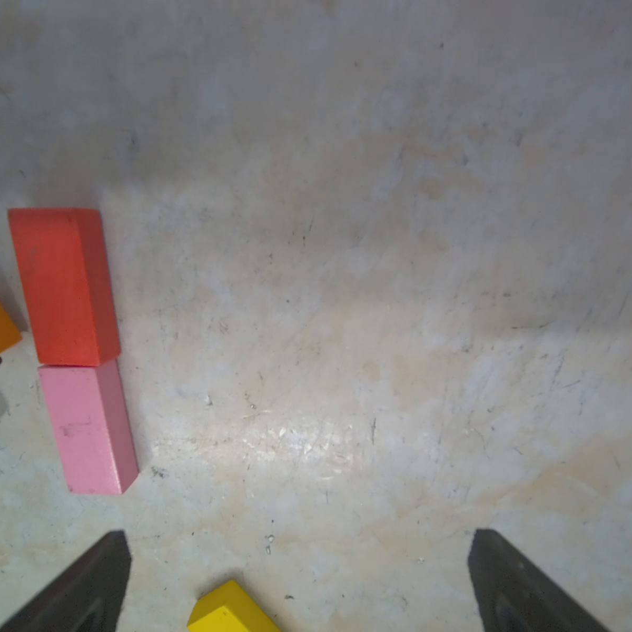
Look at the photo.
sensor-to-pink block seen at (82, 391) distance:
6.0 inches
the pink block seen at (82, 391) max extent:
2.3 inches
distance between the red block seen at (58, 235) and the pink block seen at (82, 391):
2.4 inches
